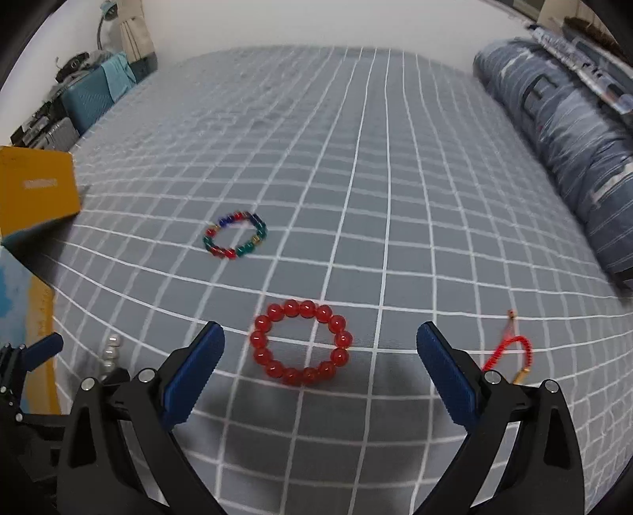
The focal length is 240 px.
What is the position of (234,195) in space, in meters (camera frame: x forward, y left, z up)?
(0.279, 0.109, 0.076)

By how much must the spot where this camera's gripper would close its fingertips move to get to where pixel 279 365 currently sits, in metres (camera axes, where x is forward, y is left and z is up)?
(0.037, 0.034, -0.043)

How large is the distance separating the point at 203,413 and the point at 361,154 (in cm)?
37.2

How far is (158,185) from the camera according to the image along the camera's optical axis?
0.966 feet

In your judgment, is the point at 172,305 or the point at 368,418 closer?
the point at 368,418

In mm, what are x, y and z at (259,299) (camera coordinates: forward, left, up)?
(201, 54, -35)

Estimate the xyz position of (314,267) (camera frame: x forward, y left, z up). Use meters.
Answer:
(0.221, 0.008, -0.009)

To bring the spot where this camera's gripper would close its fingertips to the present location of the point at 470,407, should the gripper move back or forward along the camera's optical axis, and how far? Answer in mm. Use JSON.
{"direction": "back", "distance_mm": 72}

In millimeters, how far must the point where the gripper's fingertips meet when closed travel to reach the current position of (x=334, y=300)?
74

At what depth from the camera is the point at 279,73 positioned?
1.861ft

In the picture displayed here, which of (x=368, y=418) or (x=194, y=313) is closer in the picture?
(x=368, y=418)

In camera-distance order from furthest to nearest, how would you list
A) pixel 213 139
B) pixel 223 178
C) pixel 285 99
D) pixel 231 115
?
pixel 285 99 → pixel 231 115 → pixel 213 139 → pixel 223 178

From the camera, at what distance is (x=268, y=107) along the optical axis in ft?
1.447

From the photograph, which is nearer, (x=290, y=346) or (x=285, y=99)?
(x=290, y=346)

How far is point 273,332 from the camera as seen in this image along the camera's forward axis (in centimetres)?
18.5

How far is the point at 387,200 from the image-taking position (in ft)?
0.926

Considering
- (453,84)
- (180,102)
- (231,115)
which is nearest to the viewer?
(231,115)

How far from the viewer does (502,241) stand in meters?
0.250

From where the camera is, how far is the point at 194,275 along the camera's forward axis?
0.693 ft

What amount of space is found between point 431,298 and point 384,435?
0.409 ft

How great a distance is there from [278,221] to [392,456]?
24.2cm

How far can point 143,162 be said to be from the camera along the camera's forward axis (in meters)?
0.338

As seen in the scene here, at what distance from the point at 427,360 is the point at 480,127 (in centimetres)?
61.5

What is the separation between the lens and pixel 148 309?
185mm

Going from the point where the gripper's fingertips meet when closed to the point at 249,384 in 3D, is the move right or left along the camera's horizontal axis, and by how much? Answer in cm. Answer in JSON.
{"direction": "left", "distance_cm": 5.6}

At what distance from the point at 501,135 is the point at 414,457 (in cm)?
68.8

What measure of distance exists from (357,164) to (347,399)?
29.3cm
